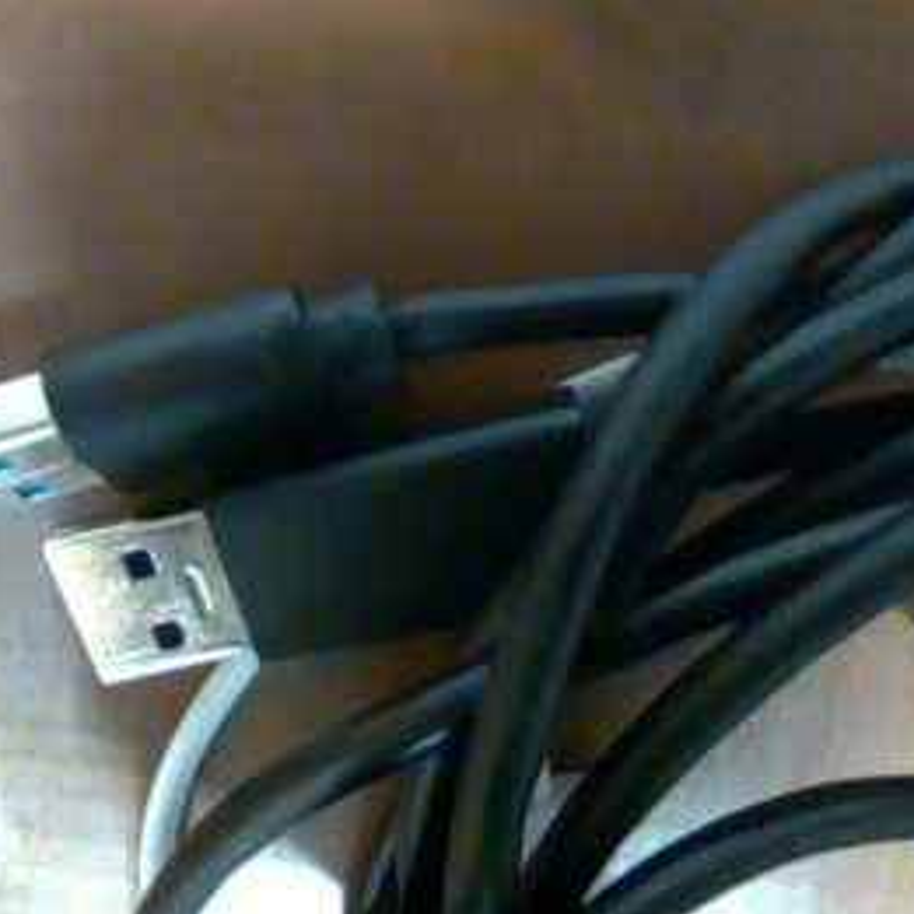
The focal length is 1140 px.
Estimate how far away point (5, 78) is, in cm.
7.8
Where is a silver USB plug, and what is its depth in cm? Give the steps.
Position in the image: (138, 569)
Edges: (75, 618), (223, 563)
Size in the image = √((223 − 75)² + (618 − 563)²) = 158 px
Real size ≈ 1.3 cm
Distance = focal length × real size / size in the image = 1140 × 1.3 / 158 = 9.4 cm
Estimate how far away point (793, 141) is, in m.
0.080
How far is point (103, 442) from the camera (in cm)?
8.1
